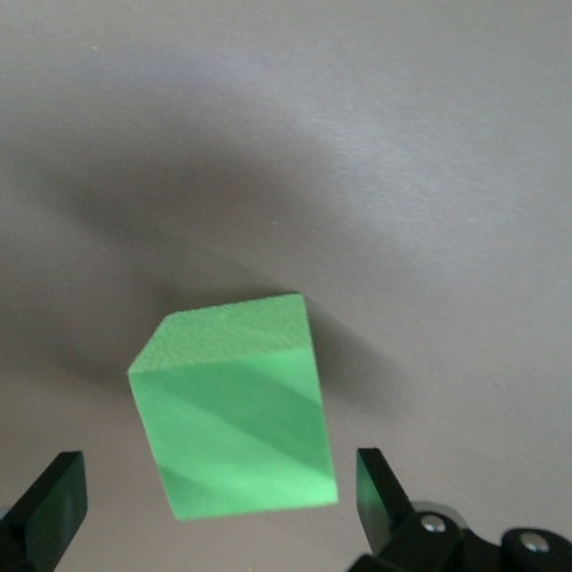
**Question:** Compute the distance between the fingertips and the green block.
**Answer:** approx. 1.4in

